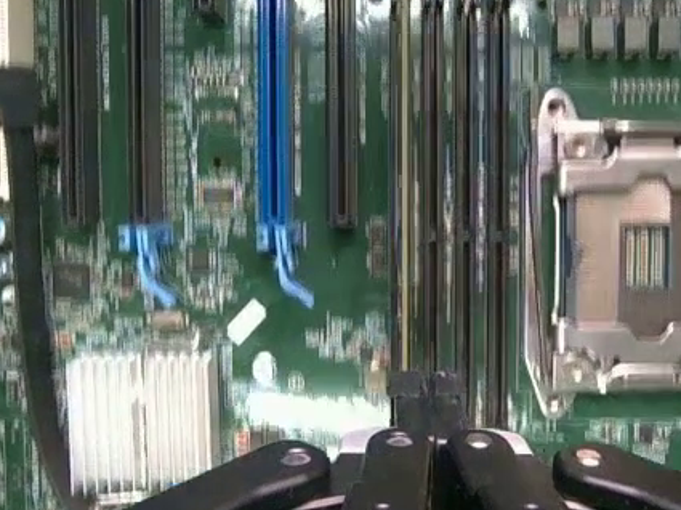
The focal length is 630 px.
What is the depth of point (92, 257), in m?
0.201
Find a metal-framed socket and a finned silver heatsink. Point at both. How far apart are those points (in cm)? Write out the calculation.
Metal-framed socket: pixel (649, 254), depth ≈ 19.9 cm
Finned silver heatsink: pixel (143, 422), depth ≈ 19.5 cm
Offset in the image plane ≈ 16.8 cm
Depth offset = 19.9 - 19.5 = 0.4 cm
Distance = sqrt(offset in the image plane^2 + depth offset^2) = sqrt(16.8^2 + 0.4^2) = 16.8 cm
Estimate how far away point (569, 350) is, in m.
0.198
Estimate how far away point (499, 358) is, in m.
0.201
